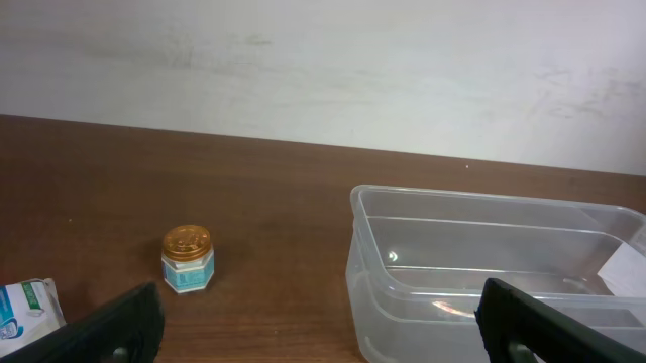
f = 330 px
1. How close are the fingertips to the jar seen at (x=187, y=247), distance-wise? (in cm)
21.5cm
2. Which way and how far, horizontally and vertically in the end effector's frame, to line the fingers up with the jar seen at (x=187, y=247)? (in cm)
Left: 11.5cm; down: 9.9cm
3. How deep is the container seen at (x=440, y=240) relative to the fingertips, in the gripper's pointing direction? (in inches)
8.6in
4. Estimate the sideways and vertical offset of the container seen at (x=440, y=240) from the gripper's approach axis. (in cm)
Right: 12.5cm; down: 13.9cm
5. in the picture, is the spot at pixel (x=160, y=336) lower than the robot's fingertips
Yes
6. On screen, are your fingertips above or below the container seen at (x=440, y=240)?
Below
